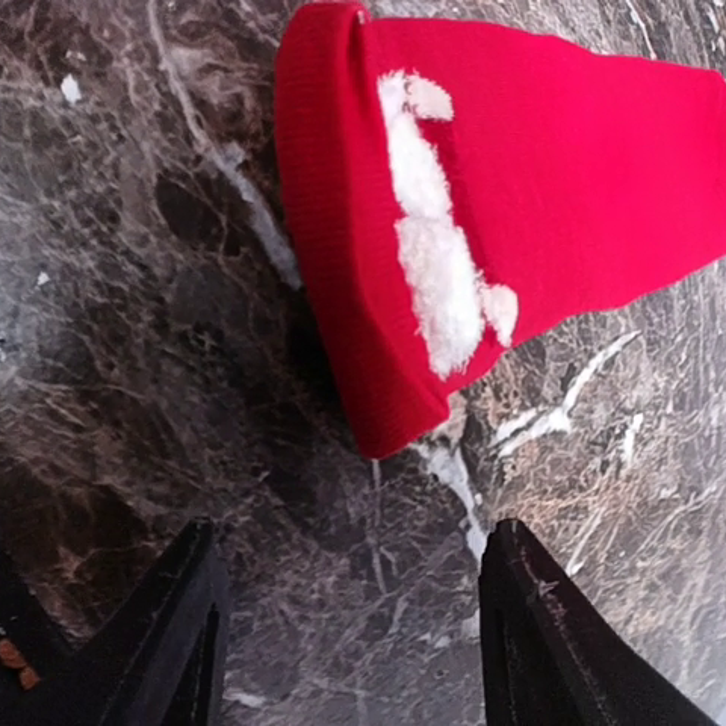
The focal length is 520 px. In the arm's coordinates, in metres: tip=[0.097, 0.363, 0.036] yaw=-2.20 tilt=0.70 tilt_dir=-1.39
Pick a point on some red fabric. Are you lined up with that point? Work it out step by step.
Red fabric: pixel (592, 165)
Going straight down, the gripper lands at: (293, 498)
Error right in the image ≈ 0.082 m
Error up in the image ≈ 0.078 m
Image right, in the arm's axes = (cos(yaw), sin(yaw)) = (cos(-2.20), sin(-2.20)) = (-0.589, -0.808)
Image up, in the arm's axes = (-sin(yaw), cos(yaw)) = (0.808, -0.589)
Move = error right × image right + error up × image up = 0.082 × (-0.589, -0.808) + 0.078 × (0.808, -0.589) = (0.015, -0.112) m
Goal = tip + move = (0.097, 0.363) + (0.015, -0.112) = (0.112, 0.251) m
Length of the move = √(0.015² + (-0.112)²) = 0.113 m
Lined up (within 0.02 m)? 0.113 ≥ 0.02, so no
